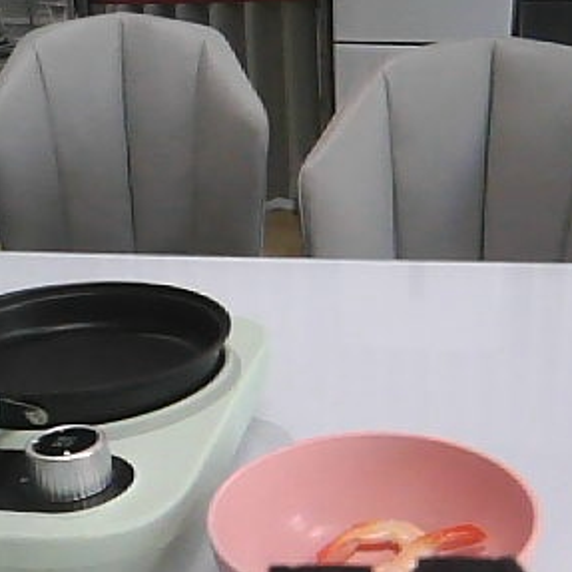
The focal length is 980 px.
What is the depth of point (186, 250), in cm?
183.1
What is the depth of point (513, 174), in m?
1.330
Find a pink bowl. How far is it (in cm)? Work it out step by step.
Location: (299, 495)
Edge pixels: (209, 537), (521, 479)
Size in pixels = √((521 − 209)² + (537 − 479)²) = 317 px
Real size ≈ 13.4 cm
Distance from the camera = focal length × real size ÷ size in pixels = 980 × 13.4 ÷ 317 = 41.4 cm
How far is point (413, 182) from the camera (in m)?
1.341
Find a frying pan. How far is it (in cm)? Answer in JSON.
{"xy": [100, 351], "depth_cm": 55.7}
